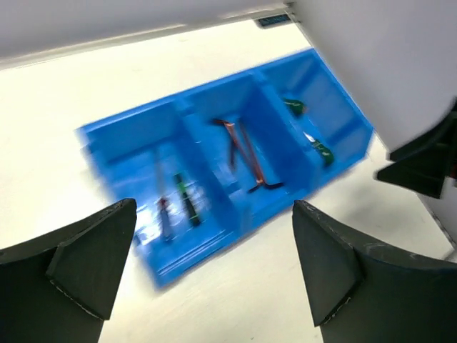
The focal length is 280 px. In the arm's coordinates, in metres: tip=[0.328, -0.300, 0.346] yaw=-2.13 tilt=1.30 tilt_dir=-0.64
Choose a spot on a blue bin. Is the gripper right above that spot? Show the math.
Blue bin: pixel (173, 128)
Spot straight below the gripper: (161, 263)
Gap right in the image ≈ -0.002 m
Gap up in the image ≈ 0.212 m
Image right, in the arm's axes = (cos(yaw), sin(yaw)) = (cos(-2.13), sin(-2.13)) = (-0.531, -0.848)
Image up, in the arm's axes = (-sin(yaw), cos(yaw)) = (0.848, -0.531)
Move = gap right * image right + gap up * image up = -0.002 * (-0.531, -0.848) + 0.212 * (0.848, -0.531) = (0.181, -0.111) m
New position = tip + move = (0.328, -0.300) + (0.181, -0.111) = (0.509, -0.411) m
Length of the move = sqrt(0.181^2 + (-0.111)^2) = 0.212 m
Lined up (within 0.02 m)? 0.212 >= 0.02, so no
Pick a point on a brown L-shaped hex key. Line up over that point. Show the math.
Brown L-shaped hex key: pixel (251, 161)
Spot straight below the gripper: (161, 263)
Gap right in the image ≈ 0.155 m
Gap up in the image ≈ 0.194 m
Image right, in the arm's axes = (cos(yaw), sin(yaw)) = (cos(-2.13), sin(-2.13)) = (-0.531, -0.848)
Image up, in the arm's axes = (-sin(yaw), cos(yaw)) = (0.848, -0.531)
Move = gap right * image right + gap up * image up = 0.155 * (-0.531, -0.848) + 0.194 * (0.848, -0.531) = (0.082, -0.234) m
New position = tip + move = (0.328, -0.300) + (0.082, -0.234) = (0.410, -0.534) m
Length of the move = sqrt(0.082^2 + (-0.234)^2) = 0.248 m
Lined up before the move (within 0.02 m)? 0.248 >= 0.02, so no
